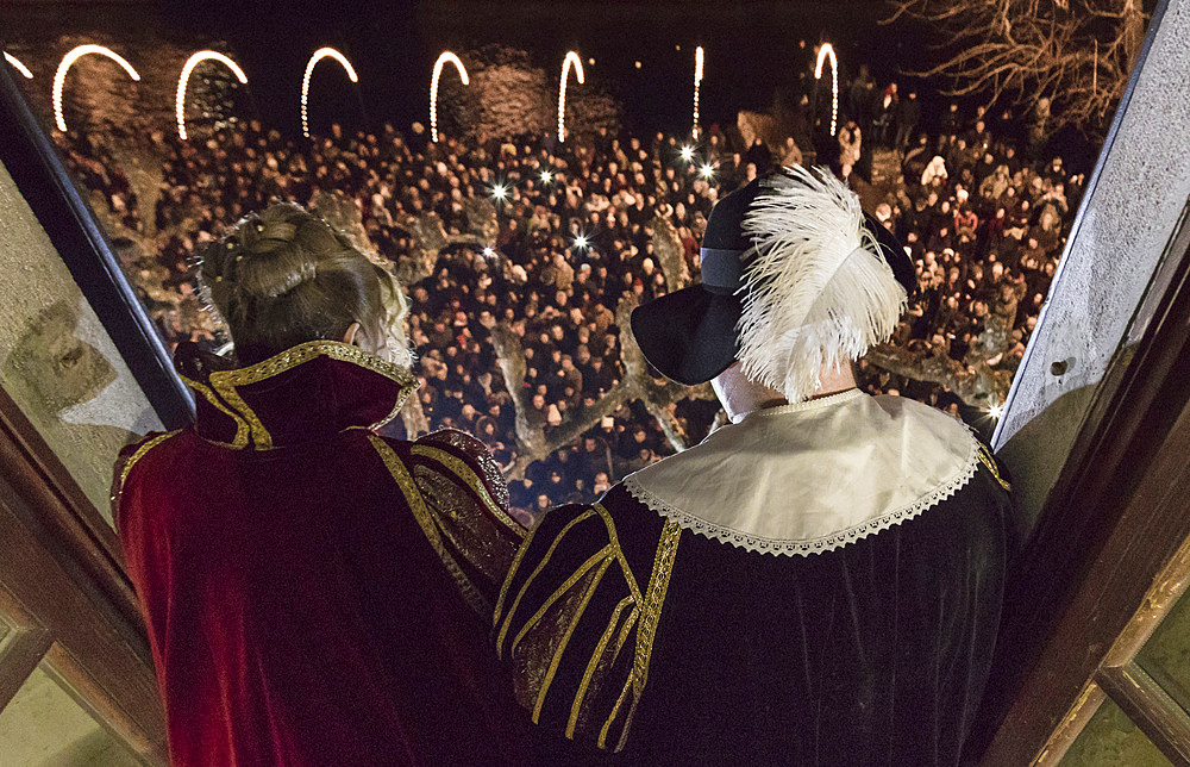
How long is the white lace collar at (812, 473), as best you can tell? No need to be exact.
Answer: Around 0.43m long.
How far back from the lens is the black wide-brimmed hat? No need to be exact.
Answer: Somewhere near 1.02m.
